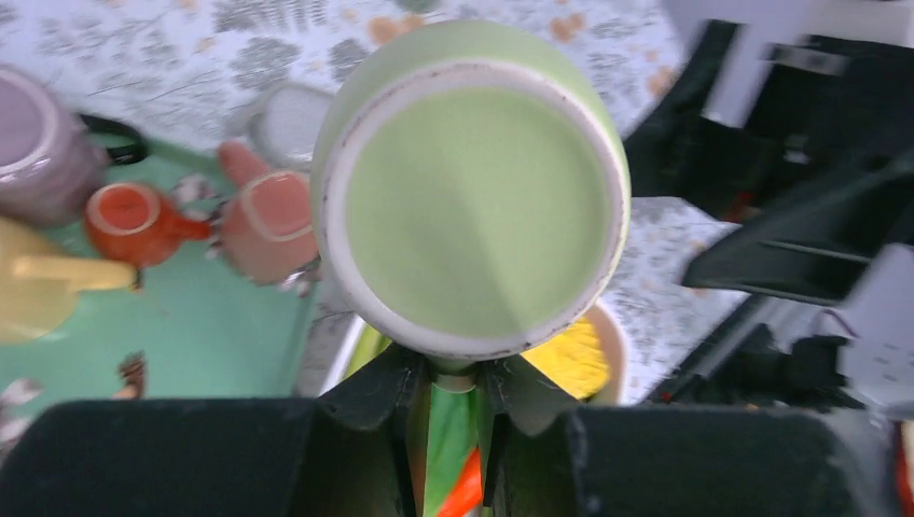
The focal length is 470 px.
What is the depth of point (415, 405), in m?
0.084
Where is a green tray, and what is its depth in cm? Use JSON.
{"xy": [217, 329], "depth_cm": 37.9}
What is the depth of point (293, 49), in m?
0.460
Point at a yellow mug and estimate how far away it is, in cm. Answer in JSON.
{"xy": [45, 277], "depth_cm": 26.6}
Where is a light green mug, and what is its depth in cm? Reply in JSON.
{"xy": [471, 193], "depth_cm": 7.7}
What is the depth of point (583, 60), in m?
0.643
